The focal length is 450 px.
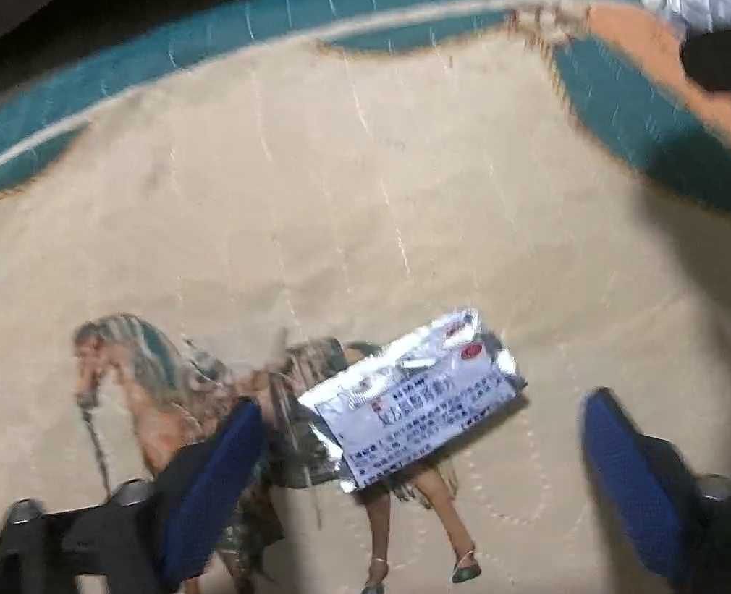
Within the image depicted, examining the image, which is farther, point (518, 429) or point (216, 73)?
point (216, 73)

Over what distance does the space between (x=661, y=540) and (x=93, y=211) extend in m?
0.205

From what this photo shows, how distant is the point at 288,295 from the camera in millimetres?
140

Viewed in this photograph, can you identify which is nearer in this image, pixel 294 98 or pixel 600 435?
pixel 600 435

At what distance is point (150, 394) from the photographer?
0.434ft

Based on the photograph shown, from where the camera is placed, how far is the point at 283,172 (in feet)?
0.505

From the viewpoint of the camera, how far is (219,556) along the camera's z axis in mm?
114

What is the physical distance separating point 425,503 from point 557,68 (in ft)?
0.572

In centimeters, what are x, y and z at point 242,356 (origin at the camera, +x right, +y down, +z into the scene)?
(-3.8, 1.8, 13.5)

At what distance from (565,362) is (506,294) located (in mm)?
28

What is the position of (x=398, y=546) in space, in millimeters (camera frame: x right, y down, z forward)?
(7, 71, 112)

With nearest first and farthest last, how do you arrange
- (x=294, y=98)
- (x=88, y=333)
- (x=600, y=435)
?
(x=600, y=435) → (x=88, y=333) → (x=294, y=98)

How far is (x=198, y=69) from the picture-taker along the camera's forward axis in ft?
0.551

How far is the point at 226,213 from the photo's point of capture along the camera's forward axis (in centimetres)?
15.1

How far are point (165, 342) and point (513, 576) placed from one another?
0.130m

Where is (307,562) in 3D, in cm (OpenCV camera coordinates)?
(-1.9, 7.6, 11.2)

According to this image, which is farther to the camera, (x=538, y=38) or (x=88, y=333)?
(x=538, y=38)

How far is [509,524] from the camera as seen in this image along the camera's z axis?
0.364 ft

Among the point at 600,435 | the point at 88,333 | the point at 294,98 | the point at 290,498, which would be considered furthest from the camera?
the point at 294,98

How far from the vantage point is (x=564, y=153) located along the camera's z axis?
0.147 m

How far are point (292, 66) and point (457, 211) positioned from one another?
9.4cm

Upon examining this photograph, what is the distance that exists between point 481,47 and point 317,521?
18.8 centimetres

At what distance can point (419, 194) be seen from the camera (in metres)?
0.148
